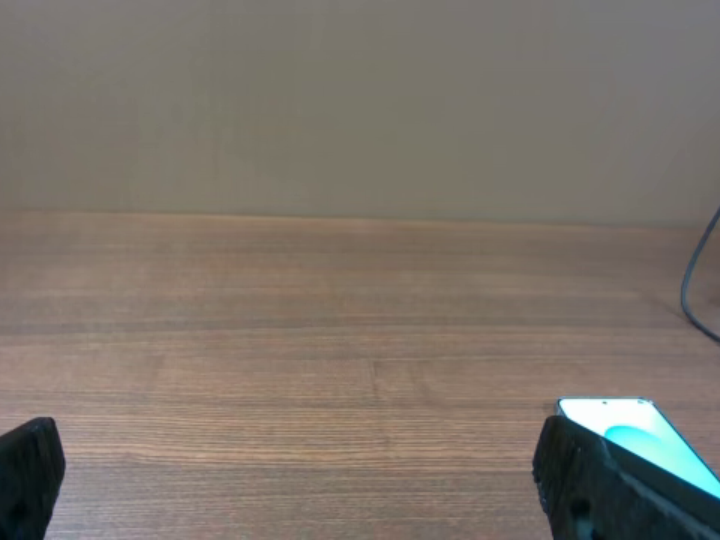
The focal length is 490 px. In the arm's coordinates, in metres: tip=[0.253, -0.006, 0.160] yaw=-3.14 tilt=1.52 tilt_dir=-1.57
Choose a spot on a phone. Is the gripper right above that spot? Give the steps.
Phone: at (626, 419)
Spot straight below the gripper: below the image
Offset right in the image ~ 0.232 m
Offset up in the image ~ 0.176 m
Image right, in the arm's axes = (cos(yaw), sin(yaw)) = (cos(-3.14), sin(-3.14)) = (-1.000, -0.002)
Image up, in the arm's axes = (-sin(yaw), cos(yaw)) = (0.002, -1.000)
Move = offset right * image right + offset up * image up = 0.232 * (-1.000, -0.002) + 0.176 * (0.002, -1.000) = (-0.232, -0.176) m
Target = tip + move = (0.253, -0.006) + (-0.232, -0.176) = (0.021, -0.182) m
Distance to move = sqrt((-0.232)**2 + (-0.176)**2) = 0.291 m
Lined up (within 0.02 m)? 0.291 >= 0.02, so no
